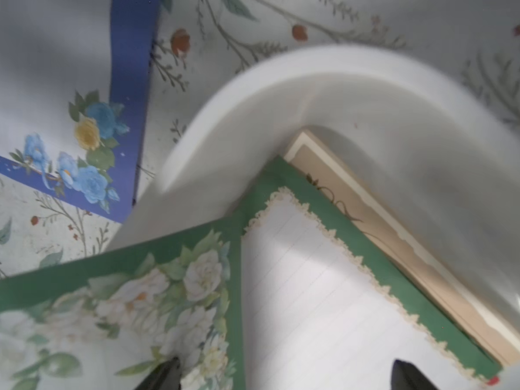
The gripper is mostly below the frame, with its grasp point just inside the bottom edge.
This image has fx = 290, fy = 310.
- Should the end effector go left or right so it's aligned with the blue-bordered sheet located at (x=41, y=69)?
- Left, as far as I can tell.
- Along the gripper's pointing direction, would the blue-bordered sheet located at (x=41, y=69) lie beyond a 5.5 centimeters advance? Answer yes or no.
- Yes.
